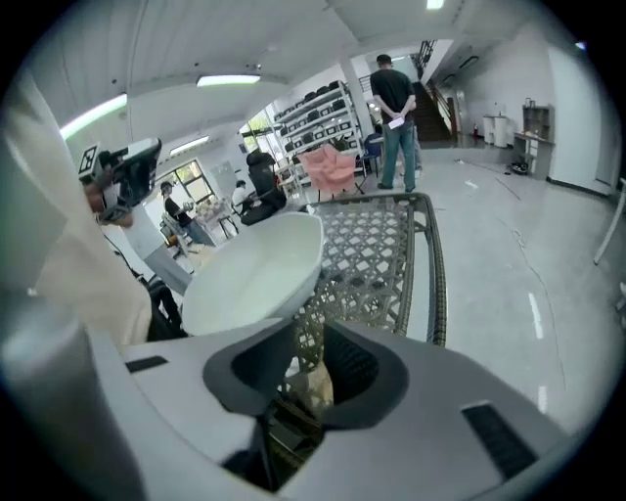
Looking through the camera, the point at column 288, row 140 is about 342.7 centimeters away.
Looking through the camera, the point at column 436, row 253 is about 23.2 centimeters away.
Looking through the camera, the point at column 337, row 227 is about 42.8 centimeters away.
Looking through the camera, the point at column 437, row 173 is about 192.5 centimeters away.
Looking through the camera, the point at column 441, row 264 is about 21.3 centimeters away.
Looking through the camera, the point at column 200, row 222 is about 208.5 centimeters away.
